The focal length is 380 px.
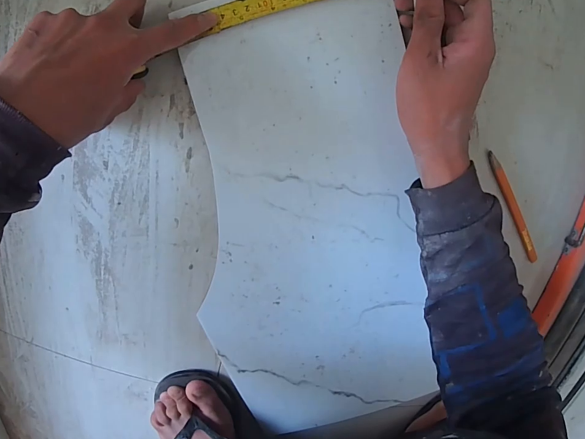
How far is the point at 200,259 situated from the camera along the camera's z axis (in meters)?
0.35

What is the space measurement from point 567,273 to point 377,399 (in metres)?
0.29

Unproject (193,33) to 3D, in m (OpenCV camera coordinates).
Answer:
(-0.071, -0.130, 0.238)

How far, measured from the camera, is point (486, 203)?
0.25 metres

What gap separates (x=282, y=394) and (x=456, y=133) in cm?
34.6

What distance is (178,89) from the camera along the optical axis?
11.22 inches

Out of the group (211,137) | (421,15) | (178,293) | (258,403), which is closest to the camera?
(421,15)

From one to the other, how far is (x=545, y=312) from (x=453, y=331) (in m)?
0.25

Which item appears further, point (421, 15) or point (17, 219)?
point (17, 219)

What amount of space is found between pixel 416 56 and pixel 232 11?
0.14 m

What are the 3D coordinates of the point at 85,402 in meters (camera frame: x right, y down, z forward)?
(-0.275, 0.256, 0.413)

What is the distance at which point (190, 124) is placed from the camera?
0.30m

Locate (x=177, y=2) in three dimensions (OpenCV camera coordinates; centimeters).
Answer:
(-9.3, -17.0, 25.5)

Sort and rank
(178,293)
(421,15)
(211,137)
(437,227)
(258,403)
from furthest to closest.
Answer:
(258,403), (178,293), (211,137), (437,227), (421,15)

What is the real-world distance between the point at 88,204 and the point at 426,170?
11.37 inches

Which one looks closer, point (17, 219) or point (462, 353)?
point (462, 353)

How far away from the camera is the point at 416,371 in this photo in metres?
0.42

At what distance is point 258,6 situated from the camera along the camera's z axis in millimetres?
253

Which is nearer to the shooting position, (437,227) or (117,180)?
(437,227)

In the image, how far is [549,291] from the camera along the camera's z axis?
41.2 centimetres

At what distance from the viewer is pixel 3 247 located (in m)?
0.32

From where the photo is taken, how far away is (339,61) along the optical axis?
0.910 ft

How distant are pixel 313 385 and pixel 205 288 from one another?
178 millimetres
